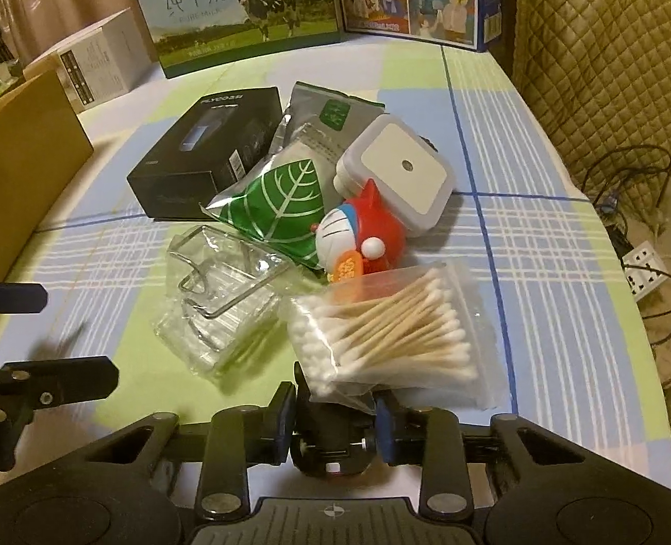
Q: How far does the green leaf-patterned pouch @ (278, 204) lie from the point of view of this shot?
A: About 22.2 cm from the camera.
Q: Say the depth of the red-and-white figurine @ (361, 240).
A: I'd say 18.0 cm.
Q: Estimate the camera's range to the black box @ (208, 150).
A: 25.2 cm from the camera.
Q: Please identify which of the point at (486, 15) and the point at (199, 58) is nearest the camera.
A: I'd say the point at (486, 15).
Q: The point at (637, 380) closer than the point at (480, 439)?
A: Nope.
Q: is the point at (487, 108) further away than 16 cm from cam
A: Yep.
